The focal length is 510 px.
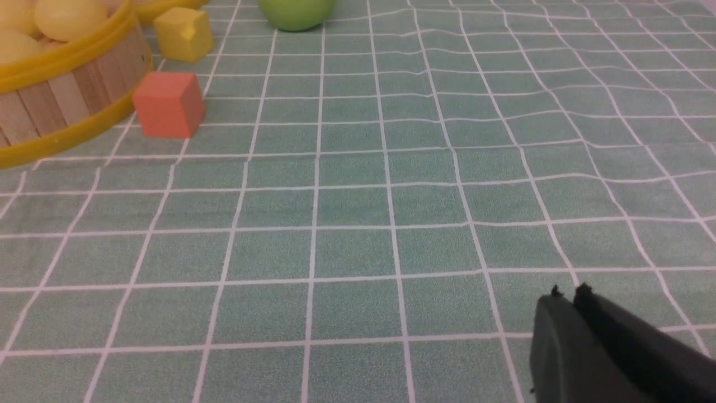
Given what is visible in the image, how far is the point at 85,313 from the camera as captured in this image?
0.266 m

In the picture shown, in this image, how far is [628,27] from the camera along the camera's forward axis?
48.4 centimetres

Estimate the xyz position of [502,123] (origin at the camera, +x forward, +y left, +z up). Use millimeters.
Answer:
(375, -99, 64)

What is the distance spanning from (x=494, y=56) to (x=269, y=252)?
28.3cm

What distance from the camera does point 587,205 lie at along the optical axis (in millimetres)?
308

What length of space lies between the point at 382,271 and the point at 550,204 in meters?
0.115

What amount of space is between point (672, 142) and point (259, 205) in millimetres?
282

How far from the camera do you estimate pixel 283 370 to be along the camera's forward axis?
0.236 m

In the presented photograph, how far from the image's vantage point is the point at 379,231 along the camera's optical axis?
30.0cm

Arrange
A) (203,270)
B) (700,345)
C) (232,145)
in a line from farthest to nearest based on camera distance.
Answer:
(232,145)
(203,270)
(700,345)

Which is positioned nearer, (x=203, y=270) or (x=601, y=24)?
(x=203, y=270)

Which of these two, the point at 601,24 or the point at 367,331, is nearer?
the point at 367,331

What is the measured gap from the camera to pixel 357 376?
0.763 ft

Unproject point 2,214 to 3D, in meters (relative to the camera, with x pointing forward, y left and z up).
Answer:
(0.327, 0.235, -0.002)

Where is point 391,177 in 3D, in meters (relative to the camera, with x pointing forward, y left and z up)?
(0.336, -0.015, 0.022)

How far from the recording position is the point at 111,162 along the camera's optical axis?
14.22 inches

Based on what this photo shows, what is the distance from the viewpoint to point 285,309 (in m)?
0.261

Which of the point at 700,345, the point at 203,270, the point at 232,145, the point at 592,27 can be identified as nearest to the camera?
the point at 700,345

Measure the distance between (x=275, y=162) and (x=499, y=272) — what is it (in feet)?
0.563

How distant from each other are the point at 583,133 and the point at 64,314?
0.344 m

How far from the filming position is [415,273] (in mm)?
275

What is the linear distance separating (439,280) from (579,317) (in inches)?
6.89

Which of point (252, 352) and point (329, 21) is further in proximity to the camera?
point (329, 21)
